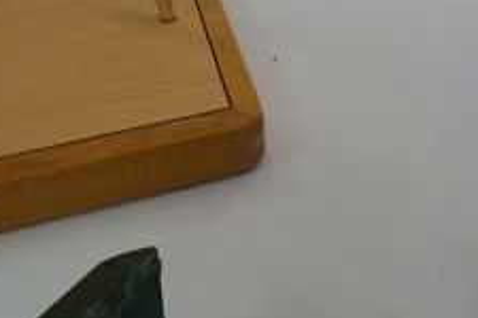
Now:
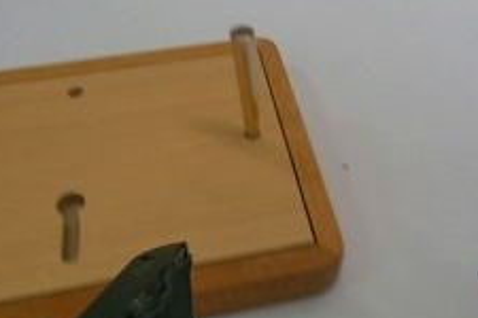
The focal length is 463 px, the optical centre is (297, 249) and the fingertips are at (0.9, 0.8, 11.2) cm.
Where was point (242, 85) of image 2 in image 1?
out of view
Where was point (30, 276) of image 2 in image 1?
out of view
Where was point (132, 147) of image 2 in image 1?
[39, 38]
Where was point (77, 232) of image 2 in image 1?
out of view
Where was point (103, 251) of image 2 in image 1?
[1, 129]
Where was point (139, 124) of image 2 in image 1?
[47, 17]
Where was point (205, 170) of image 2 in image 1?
[115, 53]
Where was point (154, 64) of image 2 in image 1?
out of view
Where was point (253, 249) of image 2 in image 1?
[165, 118]
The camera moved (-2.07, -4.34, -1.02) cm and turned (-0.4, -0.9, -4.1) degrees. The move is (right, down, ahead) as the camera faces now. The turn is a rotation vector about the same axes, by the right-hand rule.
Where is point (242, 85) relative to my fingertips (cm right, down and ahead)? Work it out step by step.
In image 1: out of view, so can't triangulate
Estimated depth ≈ 16.5 cm
Right of the camera = (x - centre x) × depth / focal length = (242 - 297) × 16.5 / 463 = -2.0 cm
Down from the camera = (y - centre y) × depth / focal length = (85 - 249) × 16.5 / 463 = -5.8 cm
From the fingertips = (right, down, depth) - fingertips = (-2.0, -5.8, 16.5) - (0.9, 0.8, 11.2) = (-2.9, -6.6, 5.3) cm
Is that point where the fingertips would close? no
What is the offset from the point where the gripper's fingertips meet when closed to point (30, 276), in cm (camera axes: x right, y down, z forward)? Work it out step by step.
In image 1: out of view, so can't triangulate
Estimated depth ≈ 14.3 cm
Right of the camera = (x - centre x) × depth / focal length = (30 - 297) × 14.3 / 463 = -8.2 cm
Down from the camera = (y - centre y) × depth / focal length = (276 - 249) × 14.3 / 463 = 0.8 cm
From the fingertips = (right, down, depth) - fingertips = (-8.2, 0.8, 14.3) - (0.9, 0.8, 11.2) = (-9.1, 0.0, 3.1) cm
Is that point where the fingertips would close? no
